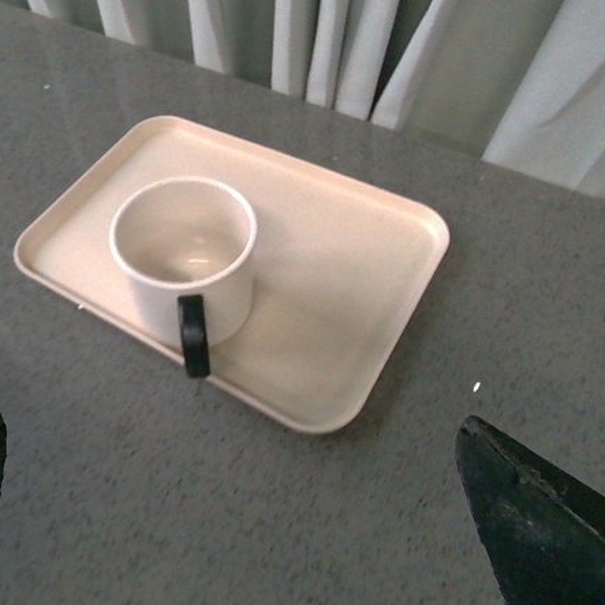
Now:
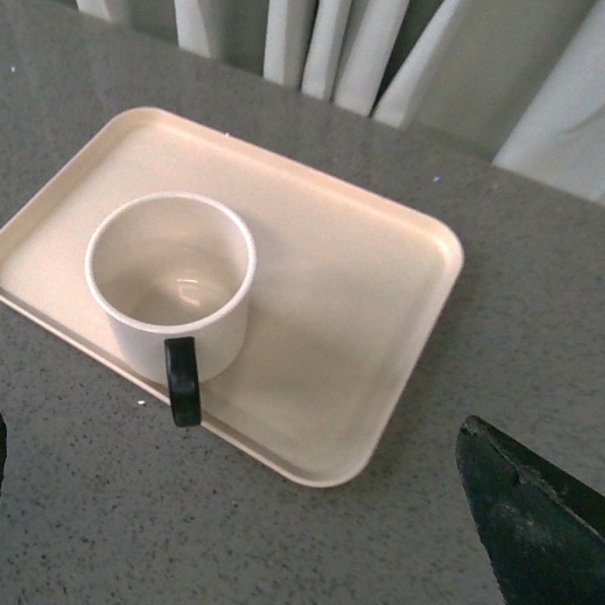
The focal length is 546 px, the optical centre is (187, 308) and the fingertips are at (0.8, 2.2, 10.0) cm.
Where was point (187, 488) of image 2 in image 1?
[199, 436]
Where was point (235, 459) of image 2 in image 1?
[241, 412]
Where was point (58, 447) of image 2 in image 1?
[84, 402]
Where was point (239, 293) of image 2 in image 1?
[243, 254]
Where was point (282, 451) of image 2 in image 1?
[283, 404]
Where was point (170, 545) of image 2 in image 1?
[182, 484]
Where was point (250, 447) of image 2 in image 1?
[254, 399]
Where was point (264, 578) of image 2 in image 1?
[266, 511]
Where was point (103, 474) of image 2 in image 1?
[124, 425]
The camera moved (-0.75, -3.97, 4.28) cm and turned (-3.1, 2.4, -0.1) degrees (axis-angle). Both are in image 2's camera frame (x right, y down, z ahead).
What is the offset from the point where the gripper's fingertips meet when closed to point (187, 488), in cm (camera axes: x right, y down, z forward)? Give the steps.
Same point in image 1: (199, 436)
Lens distortion: small
Without the rotation = (199, 436) rotated by (3.1, -2.4, 0.1) degrees = (176, 405)
Shift in y = 405 - 488 = -83 px
Pixels from centre = 405 - 308 = 97 px
Depth = (focal length * move down - pixels from centre * move ahead) / shift = (546 * (-3.97) - 97 * 4.28) / (-83) = (-2167.62 - 415.16) / (-83) = -2582.78 / (-83) = 31.1 cm
Right of the camera = (x - centre x) * depth / focal length = (187 - 187) * 31.1 / 546 = 0.0 cm
Down from the camera = (y - centre y) * depth / focal length = (488 - 308) * 31.1 / 546 = 10.3 cm
From the fingertips = (right, down, depth) - fingertips = (0.0, 10.3, 31.1) - (0.8, 2.2, 10.0) = (-0.8, 8.1, 21.1) cm
Between the fingers? no
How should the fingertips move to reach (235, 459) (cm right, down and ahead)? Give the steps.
Same point in image 1: (241, 412)
Lens distortion: small
Without the rotation = (241, 412) rotated by (3.1, -2.4, 0.1) degrees = (217, 381)
Shift in y = 381 - 459 = -78 px
Pixels from centre = 381 - 308 = 73 px
Depth = (focal length * move down - pixels from centre * move ahead) / shift = (546 * (-3.97) - 73 * 4.28) / (-78) = (-2167.62 - 312.44) / (-78) = -2480.06 / (-78) = 31.8 cm
Right of the camera = (x - centre x) * depth / focal length = (235 - 187) * 31.8 / 546 = 2.8 cm
Down from the camera = (y - centre y) * depth / focal length = (459 - 308) * 31.8 / 546 = 8.8 cm
From the fingertips = (right, down, depth) - fingertips = (2.8, 8.8, 31.8) - (0.8, 2.2, 10.0) = (2.0, 6.6, 21.8) cm
Between the fingers? no
